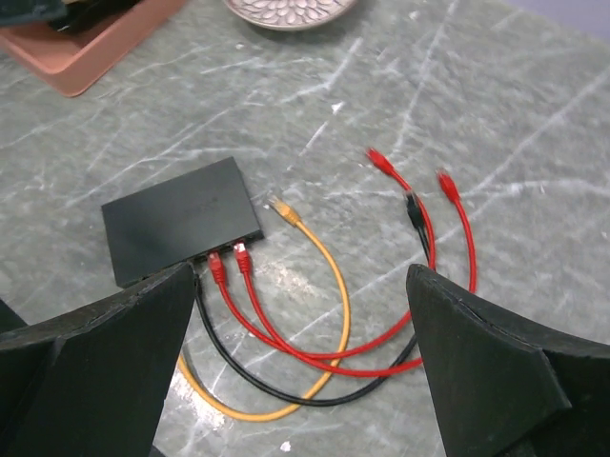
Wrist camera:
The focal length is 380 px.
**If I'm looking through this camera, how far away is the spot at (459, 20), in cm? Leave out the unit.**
52.5

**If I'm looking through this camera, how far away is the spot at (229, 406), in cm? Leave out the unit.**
35.7

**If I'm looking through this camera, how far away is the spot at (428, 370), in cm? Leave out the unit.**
12.5

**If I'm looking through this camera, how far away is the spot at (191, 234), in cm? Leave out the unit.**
39.8

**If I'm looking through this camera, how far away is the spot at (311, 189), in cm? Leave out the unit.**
43.8

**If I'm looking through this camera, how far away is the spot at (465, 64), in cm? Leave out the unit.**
49.5

